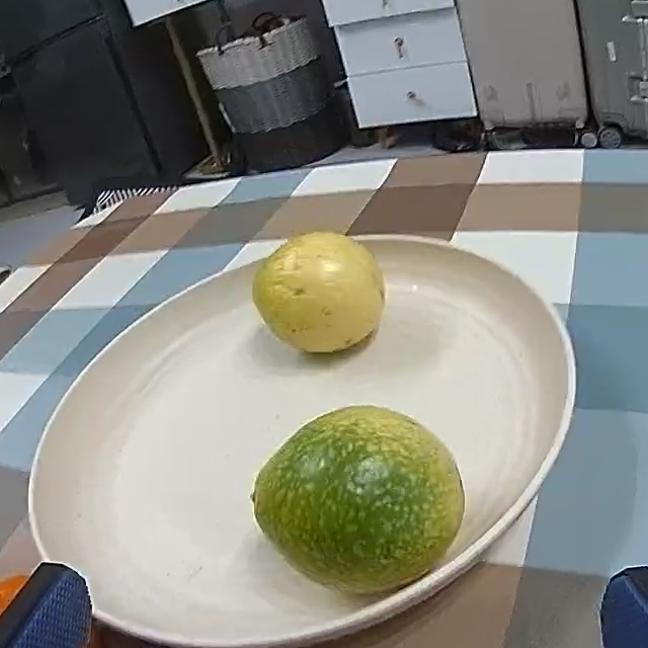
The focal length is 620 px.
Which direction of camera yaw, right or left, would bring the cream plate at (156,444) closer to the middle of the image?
left
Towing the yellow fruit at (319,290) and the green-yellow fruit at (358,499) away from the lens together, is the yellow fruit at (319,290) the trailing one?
no
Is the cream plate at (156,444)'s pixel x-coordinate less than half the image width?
yes
